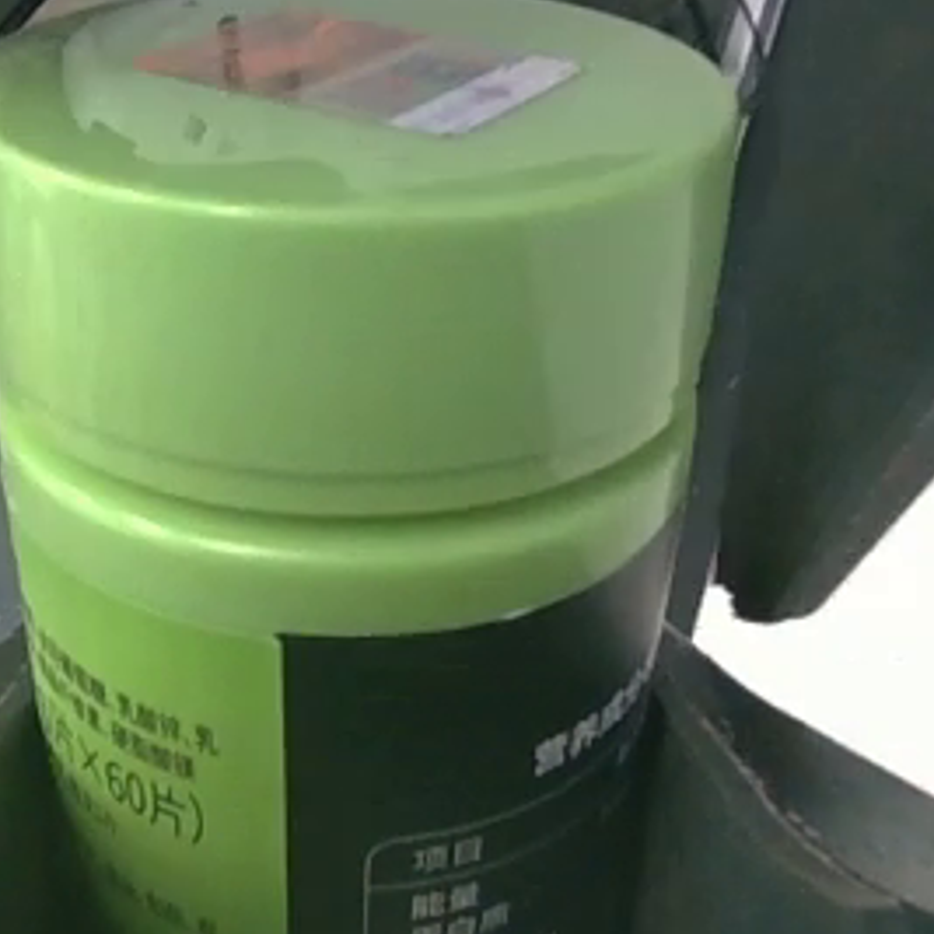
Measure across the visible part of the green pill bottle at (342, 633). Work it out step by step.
Actual size ~ 4.6 cm
Edges: (33, 633), (659, 633)
Size in pixels = 659 - 33 = 626 px
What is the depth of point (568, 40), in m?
0.096
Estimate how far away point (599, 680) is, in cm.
9.7
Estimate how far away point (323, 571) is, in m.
0.083
